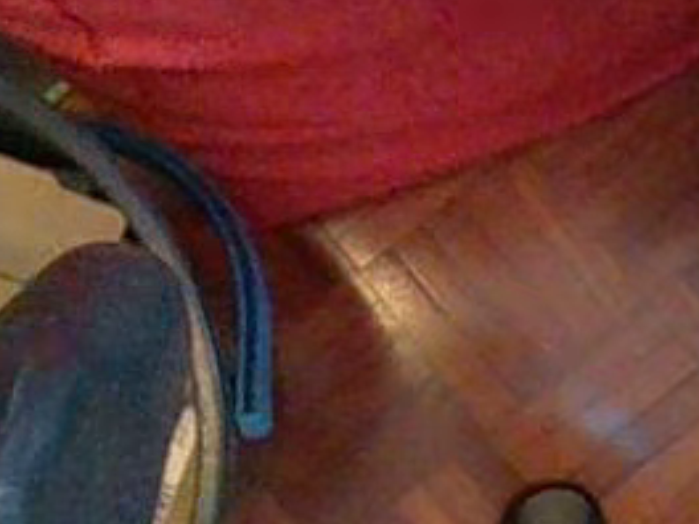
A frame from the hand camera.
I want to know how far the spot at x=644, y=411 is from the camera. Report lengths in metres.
approximately 0.612m
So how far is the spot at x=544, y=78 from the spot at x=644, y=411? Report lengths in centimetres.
approximately 21.8cm
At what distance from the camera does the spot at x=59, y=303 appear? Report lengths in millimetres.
approximately 85mm
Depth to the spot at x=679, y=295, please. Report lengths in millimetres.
approximately 614mm
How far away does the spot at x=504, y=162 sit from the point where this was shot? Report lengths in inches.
approximately 24.8in
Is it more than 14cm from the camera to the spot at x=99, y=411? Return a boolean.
false
